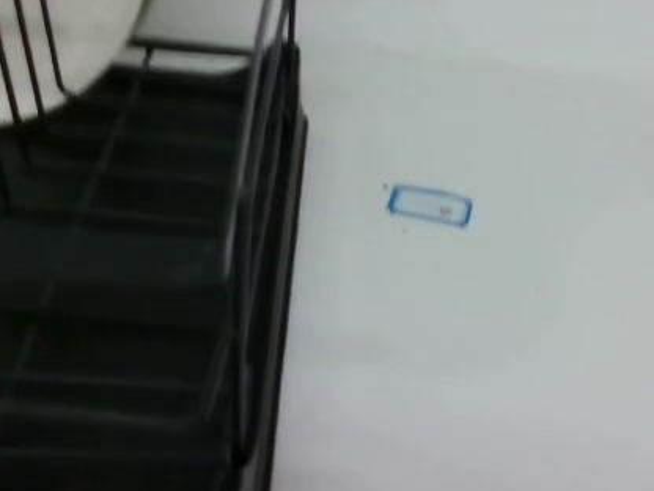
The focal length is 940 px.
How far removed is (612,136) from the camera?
0.505 m

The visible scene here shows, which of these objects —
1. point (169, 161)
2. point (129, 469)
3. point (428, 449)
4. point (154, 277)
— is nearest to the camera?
point (154, 277)

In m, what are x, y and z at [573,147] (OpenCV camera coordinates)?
(0.130, -0.052, 0.493)

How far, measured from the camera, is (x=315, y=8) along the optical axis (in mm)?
559

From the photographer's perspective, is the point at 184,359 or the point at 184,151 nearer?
the point at 184,359

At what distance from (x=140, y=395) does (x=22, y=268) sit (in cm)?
11.2

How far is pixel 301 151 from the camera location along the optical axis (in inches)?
18.38

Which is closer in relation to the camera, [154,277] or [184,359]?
[154,277]

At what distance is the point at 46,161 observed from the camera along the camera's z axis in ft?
1.263

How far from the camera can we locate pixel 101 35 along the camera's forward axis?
0.424 meters

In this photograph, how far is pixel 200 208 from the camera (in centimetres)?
37.2

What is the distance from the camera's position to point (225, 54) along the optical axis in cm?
47.4

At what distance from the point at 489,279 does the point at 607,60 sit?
0.757 feet

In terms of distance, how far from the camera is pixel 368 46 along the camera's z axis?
1.852ft

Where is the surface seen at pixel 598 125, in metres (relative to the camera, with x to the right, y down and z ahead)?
(0.149, -0.066, 0.513)

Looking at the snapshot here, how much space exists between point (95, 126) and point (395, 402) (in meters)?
0.179

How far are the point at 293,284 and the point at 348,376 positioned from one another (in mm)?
57

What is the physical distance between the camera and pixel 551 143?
0.493m

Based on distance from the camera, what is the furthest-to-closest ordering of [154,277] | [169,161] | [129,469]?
[169,161], [129,469], [154,277]

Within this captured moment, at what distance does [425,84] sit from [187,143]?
180 millimetres

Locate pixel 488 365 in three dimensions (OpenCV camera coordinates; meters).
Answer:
(0.060, 0.045, 0.353)

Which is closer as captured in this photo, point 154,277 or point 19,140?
point 154,277

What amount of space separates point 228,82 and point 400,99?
0.350 feet
